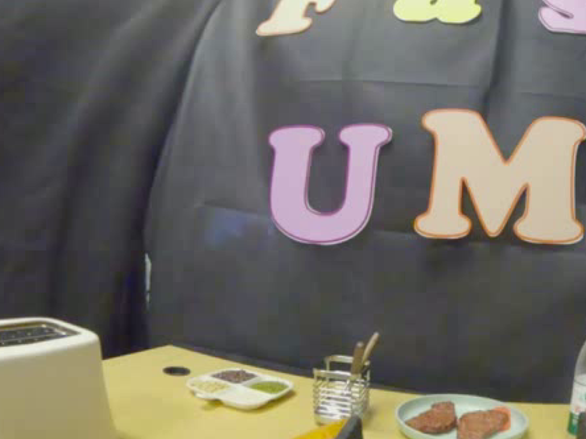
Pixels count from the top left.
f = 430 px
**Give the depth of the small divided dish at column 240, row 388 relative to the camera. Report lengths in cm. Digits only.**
75.1

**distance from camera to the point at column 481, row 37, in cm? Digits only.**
93.0

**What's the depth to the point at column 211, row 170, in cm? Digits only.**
117.0

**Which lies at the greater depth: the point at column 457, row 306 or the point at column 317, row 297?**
point at column 317, row 297

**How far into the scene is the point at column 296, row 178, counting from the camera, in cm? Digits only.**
106.7

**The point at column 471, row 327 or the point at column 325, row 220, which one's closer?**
point at column 471, row 327

